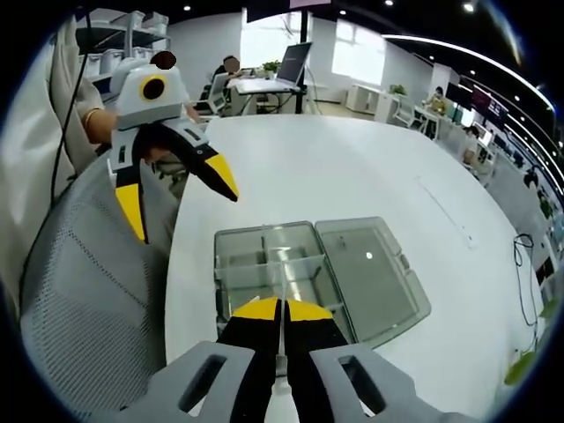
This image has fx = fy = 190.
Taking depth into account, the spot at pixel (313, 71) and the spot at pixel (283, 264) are 4.902 m apart.
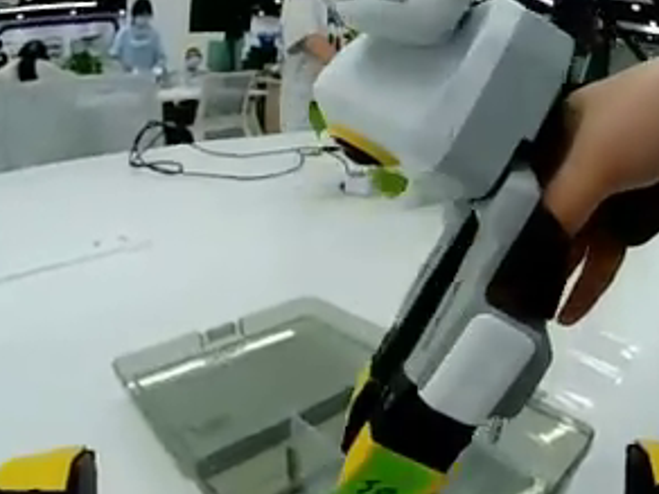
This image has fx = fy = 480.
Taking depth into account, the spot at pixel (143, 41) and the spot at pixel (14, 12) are 3.007 m apart.
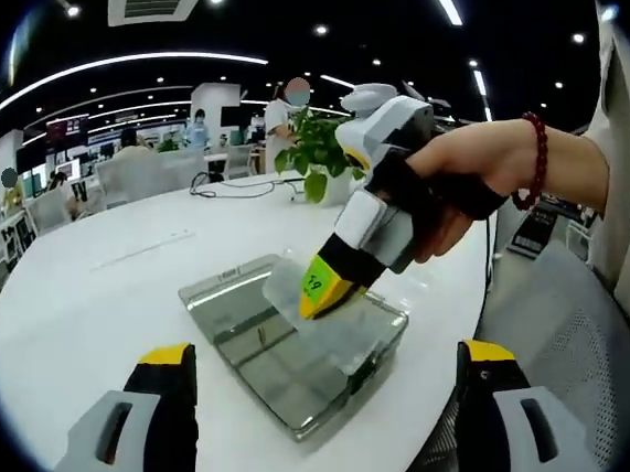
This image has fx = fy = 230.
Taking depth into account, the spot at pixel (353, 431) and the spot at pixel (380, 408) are 0.035 m apart.
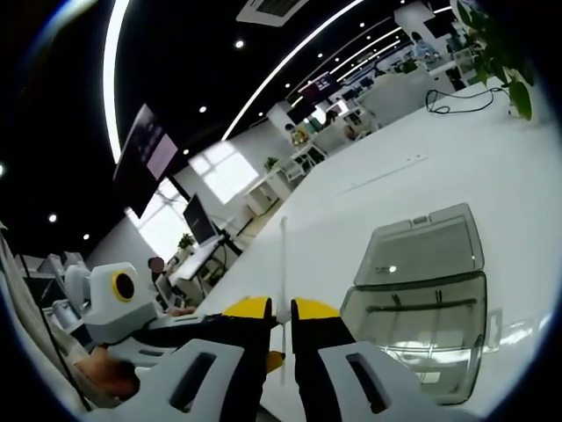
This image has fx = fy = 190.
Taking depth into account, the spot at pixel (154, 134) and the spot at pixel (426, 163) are 1.022 m apart.
